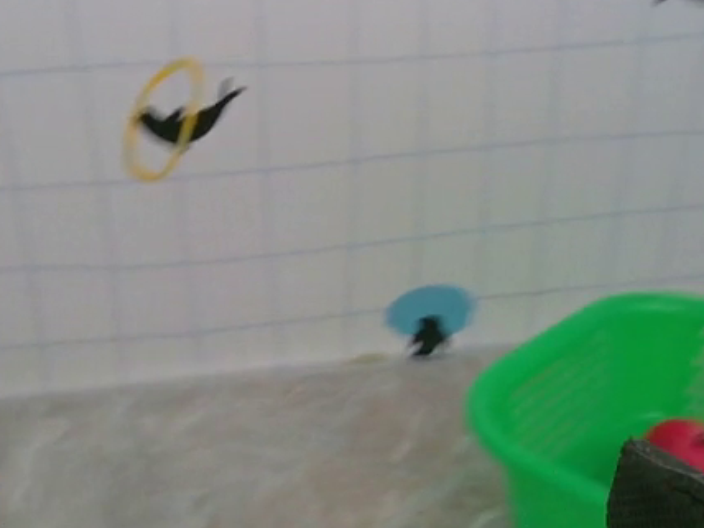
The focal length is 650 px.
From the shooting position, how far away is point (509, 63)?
586 millimetres

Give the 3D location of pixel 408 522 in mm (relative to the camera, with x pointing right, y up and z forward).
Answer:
(37, -172, 435)

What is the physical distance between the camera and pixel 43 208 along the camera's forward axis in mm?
541

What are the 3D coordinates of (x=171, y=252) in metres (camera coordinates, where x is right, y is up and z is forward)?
(-0.166, 0.011, 0.581)

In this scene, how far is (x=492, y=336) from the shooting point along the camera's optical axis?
687 mm

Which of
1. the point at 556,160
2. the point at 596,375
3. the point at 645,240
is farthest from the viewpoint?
the point at 645,240

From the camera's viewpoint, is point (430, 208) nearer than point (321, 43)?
No

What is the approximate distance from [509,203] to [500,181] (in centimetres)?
2.4

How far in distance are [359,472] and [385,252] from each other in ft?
0.732

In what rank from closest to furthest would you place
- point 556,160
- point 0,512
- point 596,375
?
point 0,512
point 596,375
point 556,160

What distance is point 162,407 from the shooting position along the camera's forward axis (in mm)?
554

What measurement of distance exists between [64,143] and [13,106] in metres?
0.050

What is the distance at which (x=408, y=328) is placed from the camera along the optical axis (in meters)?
0.662

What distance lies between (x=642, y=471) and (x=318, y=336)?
55.9cm

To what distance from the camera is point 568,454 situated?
473 millimetres

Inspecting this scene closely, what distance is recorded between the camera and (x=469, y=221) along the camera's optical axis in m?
0.633

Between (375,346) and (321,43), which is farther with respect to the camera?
(375,346)

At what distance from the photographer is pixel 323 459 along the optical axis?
1.616 ft

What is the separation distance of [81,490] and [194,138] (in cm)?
29.7

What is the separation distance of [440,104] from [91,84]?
0.992 feet

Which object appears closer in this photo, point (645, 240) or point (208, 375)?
point (208, 375)

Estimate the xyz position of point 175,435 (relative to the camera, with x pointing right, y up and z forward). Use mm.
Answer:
(-145, -140, 520)

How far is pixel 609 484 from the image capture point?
0.462 metres
